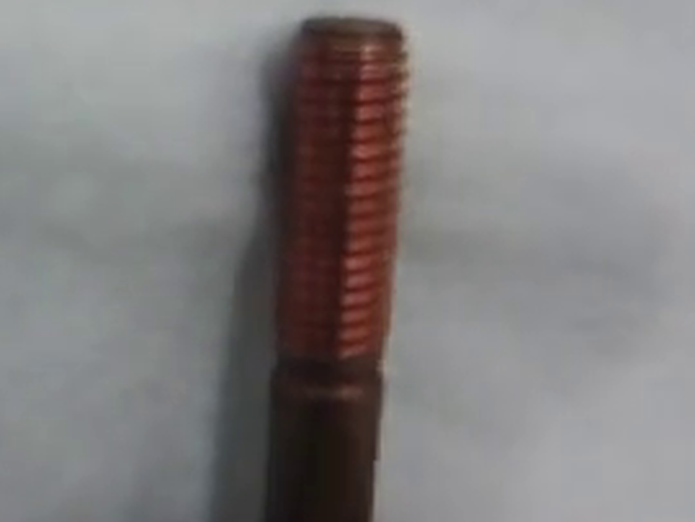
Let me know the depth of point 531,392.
Roughly 11.2 cm.
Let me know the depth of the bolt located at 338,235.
Roughly 9.1 cm.
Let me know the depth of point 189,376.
Roughly 9.9 cm.
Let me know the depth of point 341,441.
Roughly 9.5 cm.
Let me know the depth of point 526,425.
Roughly 11.3 cm.
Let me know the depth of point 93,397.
Roughly 9.7 cm.
